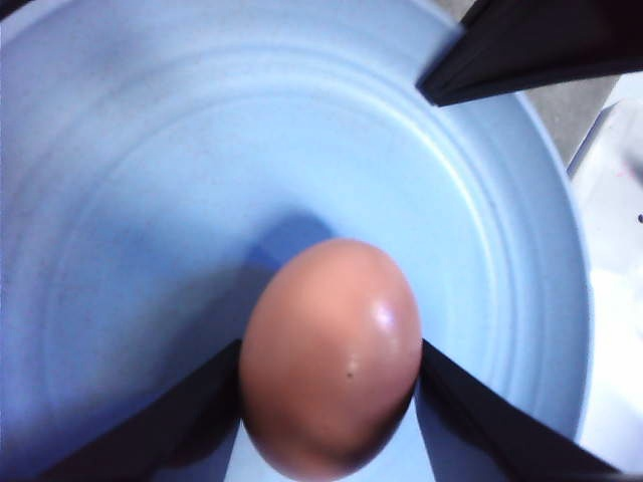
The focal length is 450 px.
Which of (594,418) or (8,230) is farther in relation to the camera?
(594,418)

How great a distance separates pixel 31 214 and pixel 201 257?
0.04 m

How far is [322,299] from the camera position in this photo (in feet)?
0.31

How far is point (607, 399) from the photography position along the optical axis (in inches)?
10.99

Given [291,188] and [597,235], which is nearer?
[291,188]

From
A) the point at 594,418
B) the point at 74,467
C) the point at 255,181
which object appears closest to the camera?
the point at 74,467

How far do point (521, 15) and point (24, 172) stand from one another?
5.20 inches

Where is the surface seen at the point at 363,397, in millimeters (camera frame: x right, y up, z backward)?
(6, -32, -92)

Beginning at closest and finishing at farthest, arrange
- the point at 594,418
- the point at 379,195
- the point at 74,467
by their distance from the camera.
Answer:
the point at 74,467 → the point at 379,195 → the point at 594,418

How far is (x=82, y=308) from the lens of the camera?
0.12m

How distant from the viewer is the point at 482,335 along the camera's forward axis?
6.88 inches

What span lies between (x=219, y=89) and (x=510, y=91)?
9.0cm

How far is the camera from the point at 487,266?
0.582 feet

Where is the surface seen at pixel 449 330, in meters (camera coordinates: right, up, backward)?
(0.043, -0.034, -0.170)

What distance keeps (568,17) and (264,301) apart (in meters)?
0.11

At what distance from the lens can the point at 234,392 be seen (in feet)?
0.35

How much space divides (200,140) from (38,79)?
4.1 cm

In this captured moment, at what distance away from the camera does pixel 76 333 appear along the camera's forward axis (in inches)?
4.52

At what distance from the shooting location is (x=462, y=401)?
3.52 inches

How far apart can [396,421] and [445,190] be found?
0.10m

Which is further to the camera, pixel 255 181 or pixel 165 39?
pixel 255 181

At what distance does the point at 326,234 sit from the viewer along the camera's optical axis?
0.15 meters

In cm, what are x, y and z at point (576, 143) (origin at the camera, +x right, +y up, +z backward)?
(15.8, 6.4, -30.0)
